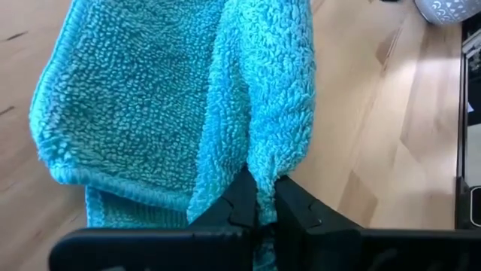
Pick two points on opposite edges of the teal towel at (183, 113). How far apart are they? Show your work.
True span ~ 10.2 cm
Edges: (30, 113), (313, 113)
Apparent span = 313 - 30 = 283 px
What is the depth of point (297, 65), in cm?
10.0
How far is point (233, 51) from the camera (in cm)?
11.5
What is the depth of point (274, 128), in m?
0.10
